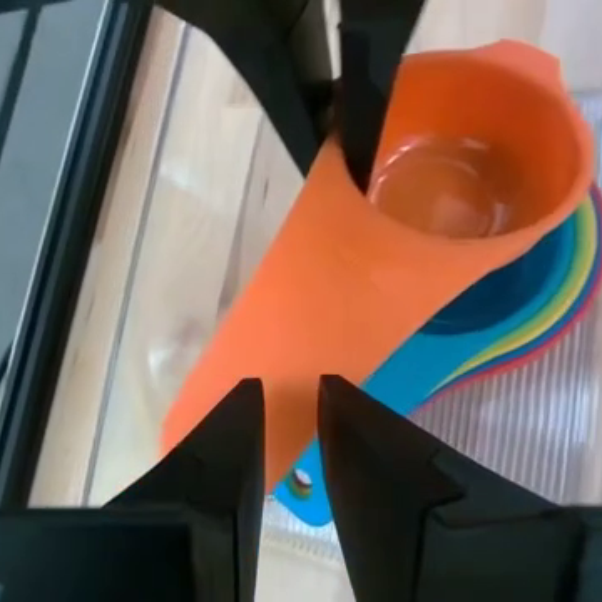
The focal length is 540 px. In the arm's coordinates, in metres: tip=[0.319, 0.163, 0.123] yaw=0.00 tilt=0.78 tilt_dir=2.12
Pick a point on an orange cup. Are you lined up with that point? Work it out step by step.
Orange cup: pixel (484, 169)
Where the gripper would land if lowered straight down: (310, 407)
Offset right in the picture ≈ 0.041 m
Offset up in the picture ≈ 0.068 m
Picture right, in the arm's axes = (cos(yaw), sin(yaw)) = (cos(0.00), sin(0.00)) = (1.000, 0.000)
Picture up, in the arm's axes = (-sin(yaw), cos(yaw)) = (0.000, 1.000)
Move = offset right · picture right + offset up · picture up = 0.041 · (1.000, 0.000) + 0.068 · (0.000, 1.000) = (0.041, 0.068) m
New position = tip + move = (0.319, 0.163) + (0.041, 0.068) = (0.360, 0.231) m
Distance to move = √(0.041² + 0.068²) = 0.079 m
Lined up (within 0.02 m)? 0.079 ≥ 0.02, so no
